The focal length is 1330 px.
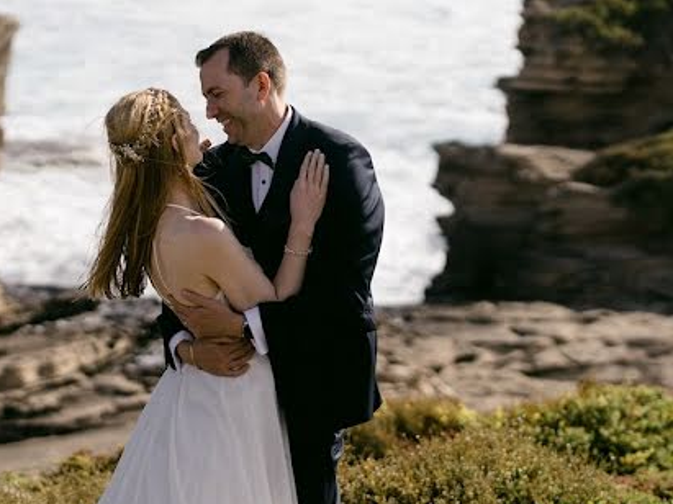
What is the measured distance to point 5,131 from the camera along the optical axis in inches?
1579

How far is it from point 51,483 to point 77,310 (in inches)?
388

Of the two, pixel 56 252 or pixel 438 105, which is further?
pixel 438 105

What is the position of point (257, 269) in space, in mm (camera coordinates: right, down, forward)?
(-342, 75, 5782)

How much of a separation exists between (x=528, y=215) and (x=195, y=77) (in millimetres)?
21126

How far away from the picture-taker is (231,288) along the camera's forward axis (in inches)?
226

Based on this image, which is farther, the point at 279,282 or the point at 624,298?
the point at 624,298

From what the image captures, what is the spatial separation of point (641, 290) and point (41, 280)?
1317cm

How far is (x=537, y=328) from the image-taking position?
21152 mm

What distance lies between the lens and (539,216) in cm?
2436

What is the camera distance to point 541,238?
24.1m

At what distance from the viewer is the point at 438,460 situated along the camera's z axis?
31.6 feet

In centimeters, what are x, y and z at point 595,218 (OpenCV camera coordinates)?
(450, -57, 2377)

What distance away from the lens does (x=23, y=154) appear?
125ft

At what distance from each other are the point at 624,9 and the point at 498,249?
639 centimetres

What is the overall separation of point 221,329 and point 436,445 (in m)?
4.57

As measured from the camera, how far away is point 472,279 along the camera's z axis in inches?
988

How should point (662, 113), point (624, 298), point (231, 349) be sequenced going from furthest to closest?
point (662, 113) > point (624, 298) > point (231, 349)

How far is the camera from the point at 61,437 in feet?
58.0

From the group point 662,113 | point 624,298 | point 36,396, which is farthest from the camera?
point 662,113

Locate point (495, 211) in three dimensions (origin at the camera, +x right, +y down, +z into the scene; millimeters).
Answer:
(2927, -731, 25051)

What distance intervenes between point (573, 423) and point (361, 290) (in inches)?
276

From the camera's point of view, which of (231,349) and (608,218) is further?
(608,218)
